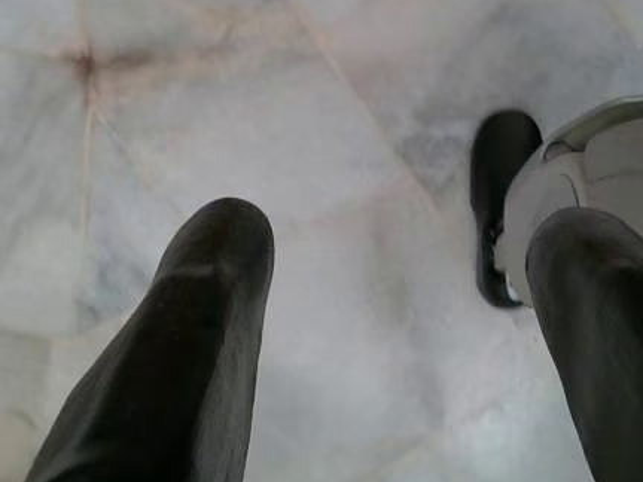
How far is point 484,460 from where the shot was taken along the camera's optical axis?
0.653m

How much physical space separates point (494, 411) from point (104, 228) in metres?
0.468

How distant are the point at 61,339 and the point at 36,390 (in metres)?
0.073

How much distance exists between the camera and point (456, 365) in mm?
642

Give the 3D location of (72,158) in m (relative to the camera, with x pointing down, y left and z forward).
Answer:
(-0.091, 0.273, 0.683)

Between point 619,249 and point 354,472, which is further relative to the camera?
point 354,472

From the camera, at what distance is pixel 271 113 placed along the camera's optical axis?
0.634 m

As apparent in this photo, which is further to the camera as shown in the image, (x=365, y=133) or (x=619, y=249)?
(x=365, y=133)

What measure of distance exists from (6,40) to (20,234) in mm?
214

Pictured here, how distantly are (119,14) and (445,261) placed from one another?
431 mm

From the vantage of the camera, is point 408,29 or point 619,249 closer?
point 619,249

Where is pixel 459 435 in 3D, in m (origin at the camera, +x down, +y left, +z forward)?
(0.208, -0.148, 0.654)

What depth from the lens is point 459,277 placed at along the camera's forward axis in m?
0.626

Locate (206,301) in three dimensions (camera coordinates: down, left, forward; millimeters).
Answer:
(7, 13, 72)

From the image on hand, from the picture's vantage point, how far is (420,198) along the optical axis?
0.621m

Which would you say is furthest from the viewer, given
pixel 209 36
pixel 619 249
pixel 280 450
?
pixel 280 450

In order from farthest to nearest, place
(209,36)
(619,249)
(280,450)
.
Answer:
(280,450)
(209,36)
(619,249)

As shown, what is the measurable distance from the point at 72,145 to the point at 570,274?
678mm

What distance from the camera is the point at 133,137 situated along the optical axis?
66.5 cm

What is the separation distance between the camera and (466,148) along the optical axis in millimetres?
605

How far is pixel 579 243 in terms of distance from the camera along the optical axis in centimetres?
8.7

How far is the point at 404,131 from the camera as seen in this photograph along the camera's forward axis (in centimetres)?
61.3

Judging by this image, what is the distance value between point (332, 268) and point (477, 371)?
187 millimetres
